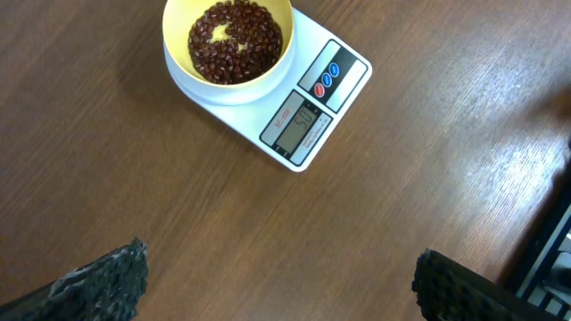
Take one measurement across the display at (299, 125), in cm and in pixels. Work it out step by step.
Physical span ≈ 5.0 cm
Edges: (283, 148), (309, 112)
Apparent span = √((309 - 283)² + (148 - 112)²) = 44 px
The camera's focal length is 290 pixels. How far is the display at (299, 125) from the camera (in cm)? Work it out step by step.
Distance = focal length · physical span / apparent span = 290 · 5.0 / 44 = 33.0 cm
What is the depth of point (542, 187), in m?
0.335
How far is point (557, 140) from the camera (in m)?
0.341
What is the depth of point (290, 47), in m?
0.266
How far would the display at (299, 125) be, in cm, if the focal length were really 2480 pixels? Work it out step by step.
Distance = focal length · physical span / apparent span = 2480 · 5.0 / 44 = 281.8 cm
